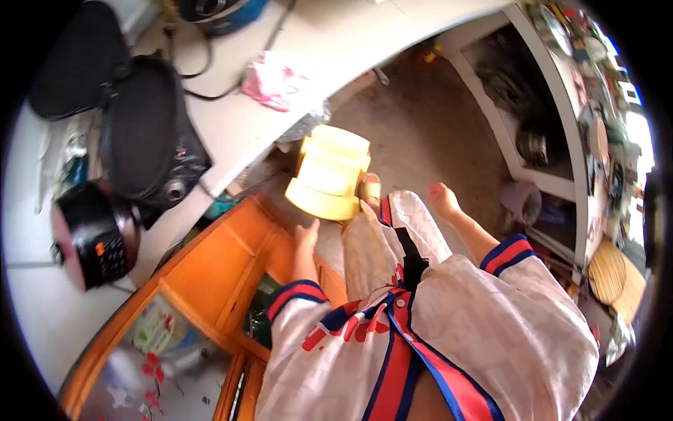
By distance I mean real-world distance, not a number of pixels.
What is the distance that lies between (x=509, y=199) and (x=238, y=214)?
169.9 cm

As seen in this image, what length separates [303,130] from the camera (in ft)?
2.929

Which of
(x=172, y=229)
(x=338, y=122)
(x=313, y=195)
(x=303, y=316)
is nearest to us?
(x=303, y=316)

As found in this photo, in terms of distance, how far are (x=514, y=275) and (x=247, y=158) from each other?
0.551 m

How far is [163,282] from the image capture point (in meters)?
0.349

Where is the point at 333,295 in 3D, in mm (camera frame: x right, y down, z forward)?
(13, 356, 966)

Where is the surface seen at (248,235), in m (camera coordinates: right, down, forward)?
(-0.311, 0.063, 0.767)

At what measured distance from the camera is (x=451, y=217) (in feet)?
1.411

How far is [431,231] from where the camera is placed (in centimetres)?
59.1

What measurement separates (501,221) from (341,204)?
144.5 centimetres

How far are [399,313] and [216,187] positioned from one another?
443 mm

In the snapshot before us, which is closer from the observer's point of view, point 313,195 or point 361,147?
point 313,195

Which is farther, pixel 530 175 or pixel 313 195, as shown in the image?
pixel 530 175

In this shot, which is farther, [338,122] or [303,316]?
[338,122]

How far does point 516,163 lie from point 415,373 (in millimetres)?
1546

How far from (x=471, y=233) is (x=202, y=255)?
0.656 m

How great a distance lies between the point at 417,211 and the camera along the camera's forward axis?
0.671m

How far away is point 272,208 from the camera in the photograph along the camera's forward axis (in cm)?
107.6

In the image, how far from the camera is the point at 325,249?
4.261 ft

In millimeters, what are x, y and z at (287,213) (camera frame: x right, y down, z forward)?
(-228, -28, 1115)

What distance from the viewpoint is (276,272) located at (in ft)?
2.510

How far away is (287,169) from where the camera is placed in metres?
1.124

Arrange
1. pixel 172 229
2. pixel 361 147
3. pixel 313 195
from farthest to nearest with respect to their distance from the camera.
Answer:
pixel 361 147, pixel 313 195, pixel 172 229
